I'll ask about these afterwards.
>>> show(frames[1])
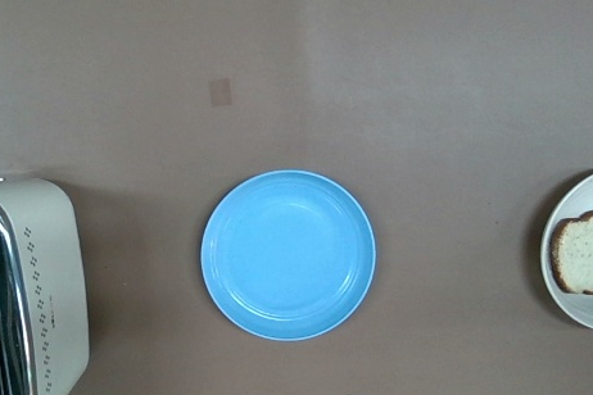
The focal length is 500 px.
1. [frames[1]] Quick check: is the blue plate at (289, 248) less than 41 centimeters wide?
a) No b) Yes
b) Yes
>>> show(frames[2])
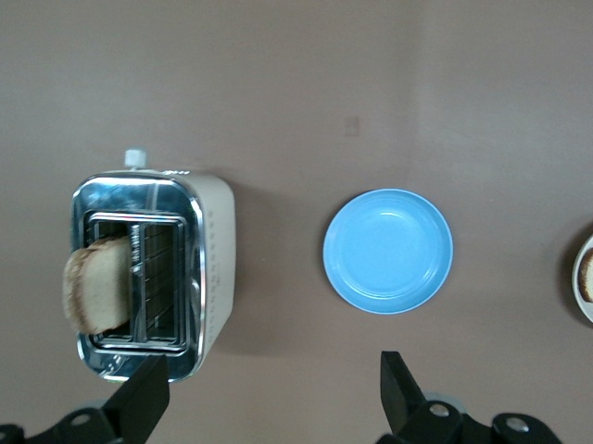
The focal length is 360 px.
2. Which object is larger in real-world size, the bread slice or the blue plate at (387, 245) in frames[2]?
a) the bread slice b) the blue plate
b) the blue plate
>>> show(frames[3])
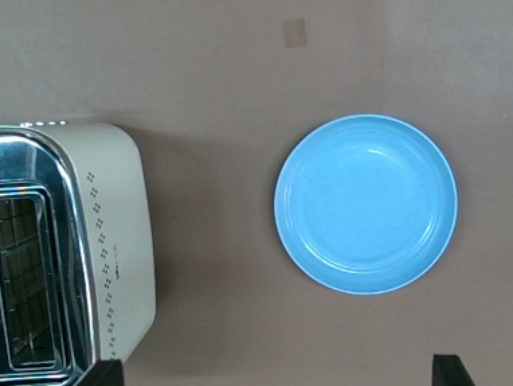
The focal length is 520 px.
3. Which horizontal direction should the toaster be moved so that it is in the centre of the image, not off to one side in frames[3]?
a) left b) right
b) right
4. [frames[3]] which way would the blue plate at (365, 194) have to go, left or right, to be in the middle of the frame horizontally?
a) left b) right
a) left
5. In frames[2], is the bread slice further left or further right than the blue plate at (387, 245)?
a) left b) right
a) left
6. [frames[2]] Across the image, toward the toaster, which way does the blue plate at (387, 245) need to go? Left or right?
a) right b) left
b) left
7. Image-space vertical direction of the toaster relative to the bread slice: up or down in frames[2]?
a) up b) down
a) up
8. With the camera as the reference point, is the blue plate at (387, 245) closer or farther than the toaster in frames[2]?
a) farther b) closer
a) farther
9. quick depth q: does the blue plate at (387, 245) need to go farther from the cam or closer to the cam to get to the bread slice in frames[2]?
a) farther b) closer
b) closer
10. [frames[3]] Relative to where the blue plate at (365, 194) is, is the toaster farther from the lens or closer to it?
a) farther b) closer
b) closer
